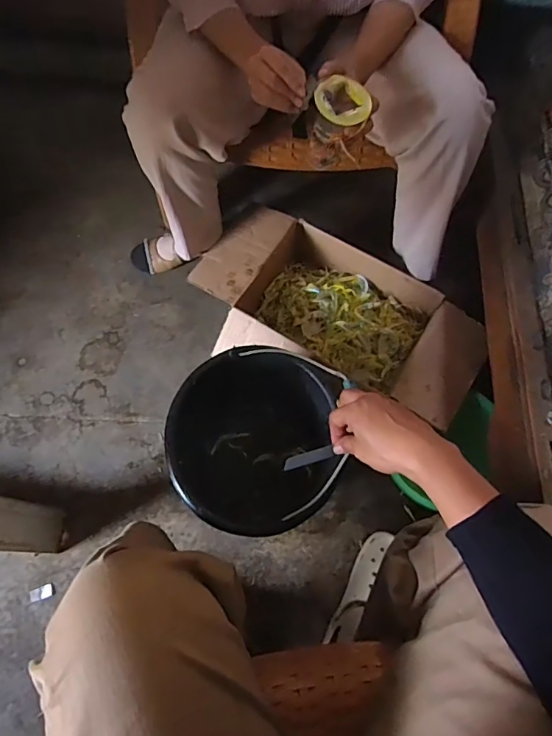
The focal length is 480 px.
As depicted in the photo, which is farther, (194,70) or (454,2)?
(454,2)

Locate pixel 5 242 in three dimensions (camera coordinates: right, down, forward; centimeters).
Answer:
(-59.5, -27.6, 105.1)

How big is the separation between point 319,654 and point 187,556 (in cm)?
22.3

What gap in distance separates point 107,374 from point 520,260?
774 mm

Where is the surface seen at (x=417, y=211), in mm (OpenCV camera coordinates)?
(241, -266, 812)

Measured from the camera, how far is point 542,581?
38.8 cm

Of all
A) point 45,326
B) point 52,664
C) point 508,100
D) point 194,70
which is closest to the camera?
point 52,664

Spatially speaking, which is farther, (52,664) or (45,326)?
(45,326)

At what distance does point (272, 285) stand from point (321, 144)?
39.1 centimetres

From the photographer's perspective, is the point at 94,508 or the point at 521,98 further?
the point at 94,508

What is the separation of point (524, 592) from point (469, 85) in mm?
640

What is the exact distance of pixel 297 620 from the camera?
31.76 inches

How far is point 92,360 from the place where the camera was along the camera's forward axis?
0.978 meters

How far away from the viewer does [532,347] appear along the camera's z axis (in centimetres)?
67.9

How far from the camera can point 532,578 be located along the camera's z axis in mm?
391

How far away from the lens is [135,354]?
0.989 meters

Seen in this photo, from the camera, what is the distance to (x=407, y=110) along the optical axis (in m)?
0.687

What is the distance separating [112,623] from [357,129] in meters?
0.596

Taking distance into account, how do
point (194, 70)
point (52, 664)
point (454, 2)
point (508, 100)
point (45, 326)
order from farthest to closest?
point (45, 326)
point (508, 100)
point (454, 2)
point (194, 70)
point (52, 664)

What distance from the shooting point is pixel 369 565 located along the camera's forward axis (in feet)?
2.679

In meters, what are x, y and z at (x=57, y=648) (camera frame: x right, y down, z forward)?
(-0.175, 0.225, 0.383)

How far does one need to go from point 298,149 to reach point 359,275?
0.965 feet

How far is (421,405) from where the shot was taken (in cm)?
82.1
